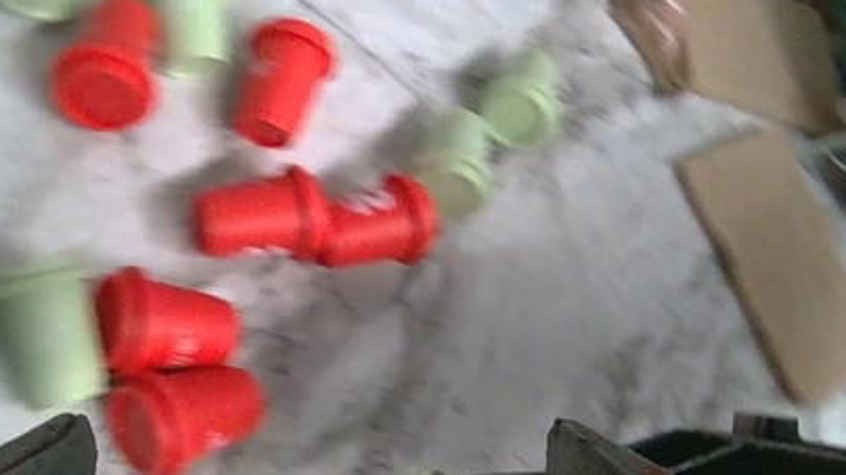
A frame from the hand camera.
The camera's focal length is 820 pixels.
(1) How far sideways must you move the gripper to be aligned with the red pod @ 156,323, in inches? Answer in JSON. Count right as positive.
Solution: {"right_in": -1.8}
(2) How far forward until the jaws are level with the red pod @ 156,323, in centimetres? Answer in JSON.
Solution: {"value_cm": 8.3}
